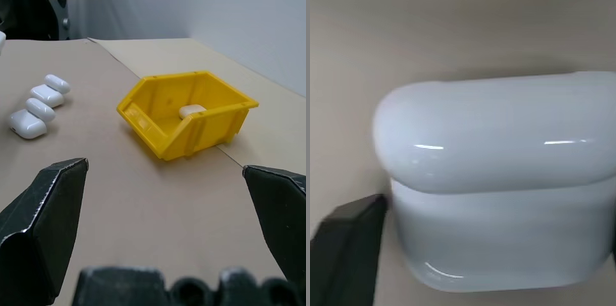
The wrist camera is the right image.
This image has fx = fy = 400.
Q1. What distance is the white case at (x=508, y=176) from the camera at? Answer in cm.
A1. about 7.9 cm

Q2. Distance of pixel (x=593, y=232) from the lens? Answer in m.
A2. about 0.086 m

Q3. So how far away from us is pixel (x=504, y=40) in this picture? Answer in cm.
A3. about 8.7 cm

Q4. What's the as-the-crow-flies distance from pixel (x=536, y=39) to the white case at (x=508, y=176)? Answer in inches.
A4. about 1.2 in

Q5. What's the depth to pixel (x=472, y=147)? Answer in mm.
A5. about 76 mm

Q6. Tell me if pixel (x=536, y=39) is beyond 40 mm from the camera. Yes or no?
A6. yes

